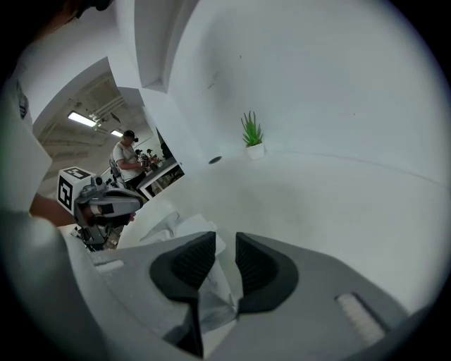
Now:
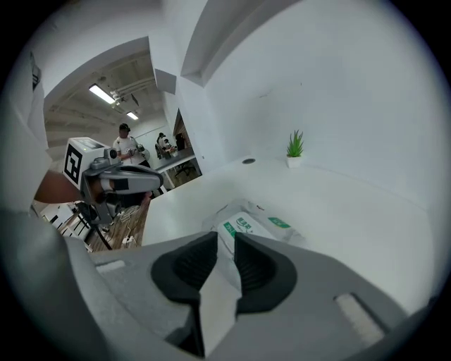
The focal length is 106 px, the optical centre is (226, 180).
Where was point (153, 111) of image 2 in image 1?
[137, 124]
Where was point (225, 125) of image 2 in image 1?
[193, 126]
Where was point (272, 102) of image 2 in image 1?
[220, 89]
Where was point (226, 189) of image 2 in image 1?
[182, 198]
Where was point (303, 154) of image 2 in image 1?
[264, 140]
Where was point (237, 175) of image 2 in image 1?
[197, 180]
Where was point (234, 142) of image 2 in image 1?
[204, 141]
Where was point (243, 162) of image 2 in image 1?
[209, 162]
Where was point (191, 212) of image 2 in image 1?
[148, 228]
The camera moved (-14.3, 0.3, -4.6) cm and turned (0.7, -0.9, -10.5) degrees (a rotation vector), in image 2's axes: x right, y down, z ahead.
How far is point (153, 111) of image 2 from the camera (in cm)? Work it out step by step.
Same point in image 1: (137, 124)
Lens distortion: too large to triangulate
Depth by eye ≈ 442.7 cm
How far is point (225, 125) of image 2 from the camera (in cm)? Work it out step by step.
Same point in image 1: (193, 126)
Lens distortion: too large to triangulate
Depth by eye ≈ 74.3 cm
